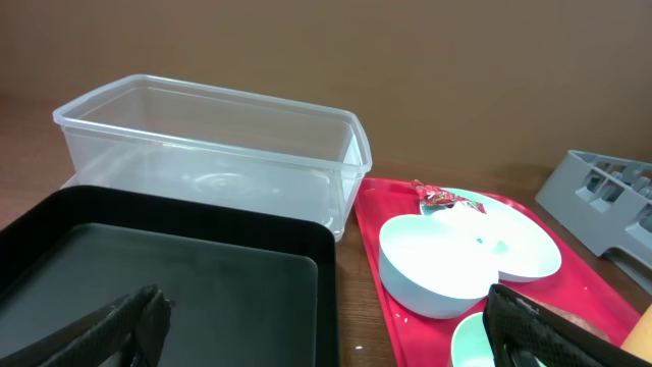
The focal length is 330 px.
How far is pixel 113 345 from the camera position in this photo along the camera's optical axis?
2.86 inches

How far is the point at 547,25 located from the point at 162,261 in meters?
0.647

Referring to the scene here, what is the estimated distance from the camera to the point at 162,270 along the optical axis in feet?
0.987

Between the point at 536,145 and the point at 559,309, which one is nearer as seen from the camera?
the point at 559,309

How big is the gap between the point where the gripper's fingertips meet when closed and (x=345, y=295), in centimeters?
24.0

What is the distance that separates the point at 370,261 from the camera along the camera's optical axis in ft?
1.203

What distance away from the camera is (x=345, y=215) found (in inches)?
14.88

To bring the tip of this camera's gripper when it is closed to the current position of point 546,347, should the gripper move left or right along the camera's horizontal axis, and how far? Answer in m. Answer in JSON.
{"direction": "right", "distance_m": 0.047}

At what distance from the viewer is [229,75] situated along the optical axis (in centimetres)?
55.6

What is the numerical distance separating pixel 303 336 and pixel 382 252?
4.10 inches

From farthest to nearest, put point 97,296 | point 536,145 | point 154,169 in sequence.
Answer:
1. point 536,145
2. point 154,169
3. point 97,296

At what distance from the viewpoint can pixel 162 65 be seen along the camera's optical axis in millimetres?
545

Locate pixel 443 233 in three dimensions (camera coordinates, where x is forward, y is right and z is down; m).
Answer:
(0.372, 0.132, 0.055)

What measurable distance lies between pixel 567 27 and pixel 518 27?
8.3 centimetres

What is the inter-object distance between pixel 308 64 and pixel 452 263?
384 mm

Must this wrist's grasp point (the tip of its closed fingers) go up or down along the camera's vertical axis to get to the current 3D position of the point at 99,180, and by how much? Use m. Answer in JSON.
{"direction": "up", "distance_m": 0.038}

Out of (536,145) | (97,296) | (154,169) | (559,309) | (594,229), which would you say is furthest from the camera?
(536,145)

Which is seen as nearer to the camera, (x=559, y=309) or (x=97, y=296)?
(x=97, y=296)

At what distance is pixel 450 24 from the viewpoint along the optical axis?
1.720ft

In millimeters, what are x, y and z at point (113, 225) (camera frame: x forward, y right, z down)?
(337, -219, 42)

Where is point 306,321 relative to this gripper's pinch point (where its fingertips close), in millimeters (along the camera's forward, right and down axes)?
(192, -17, 85)

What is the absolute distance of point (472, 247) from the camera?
13.77 inches

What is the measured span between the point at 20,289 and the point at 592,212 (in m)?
0.684

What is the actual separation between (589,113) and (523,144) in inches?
4.87

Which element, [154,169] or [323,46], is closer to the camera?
[154,169]

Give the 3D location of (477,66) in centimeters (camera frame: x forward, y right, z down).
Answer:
(55.8, 25.6, -20.1)

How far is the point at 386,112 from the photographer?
59.5 centimetres
